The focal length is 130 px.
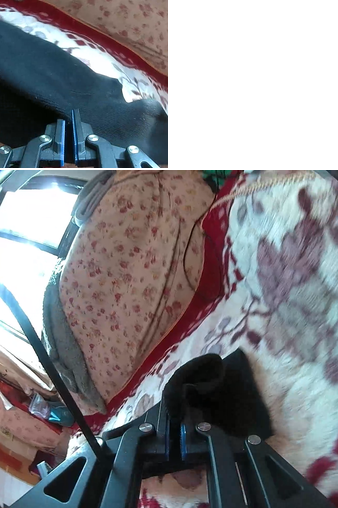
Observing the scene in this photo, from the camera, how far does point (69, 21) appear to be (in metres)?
0.36

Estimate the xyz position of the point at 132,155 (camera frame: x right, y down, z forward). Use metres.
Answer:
(0.029, 0.040, 0.063)

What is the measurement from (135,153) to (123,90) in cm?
21.2

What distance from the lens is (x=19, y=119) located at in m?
0.11

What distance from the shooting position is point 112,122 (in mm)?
147

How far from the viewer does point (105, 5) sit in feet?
1.21

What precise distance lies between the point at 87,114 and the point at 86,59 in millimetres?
148

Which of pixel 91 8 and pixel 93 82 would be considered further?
pixel 91 8

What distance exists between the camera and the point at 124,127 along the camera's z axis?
0.15 meters

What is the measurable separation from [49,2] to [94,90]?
34.3cm

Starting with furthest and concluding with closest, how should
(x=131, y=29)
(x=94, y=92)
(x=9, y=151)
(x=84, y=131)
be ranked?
1. (x=131, y=29)
2. (x=94, y=92)
3. (x=84, y=131)
4. (x=9, y=151)

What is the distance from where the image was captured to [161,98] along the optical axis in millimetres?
347

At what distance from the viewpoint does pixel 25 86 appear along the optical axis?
10.7cm

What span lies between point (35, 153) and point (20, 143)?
0.220 feet

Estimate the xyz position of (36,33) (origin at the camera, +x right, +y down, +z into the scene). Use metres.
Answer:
(-0.094, -0.102, 0.237)

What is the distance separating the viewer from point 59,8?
362mm

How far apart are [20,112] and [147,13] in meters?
0.51

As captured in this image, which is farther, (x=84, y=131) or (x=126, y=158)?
(x=84, y=131)

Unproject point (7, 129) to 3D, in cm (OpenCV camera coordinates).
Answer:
(-7.5, 4.6, 10.8)

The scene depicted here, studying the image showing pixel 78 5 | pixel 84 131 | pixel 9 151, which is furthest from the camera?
pixel 78 5

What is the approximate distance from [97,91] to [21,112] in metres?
0.10

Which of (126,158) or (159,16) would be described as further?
(159,16)

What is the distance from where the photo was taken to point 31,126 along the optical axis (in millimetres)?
114
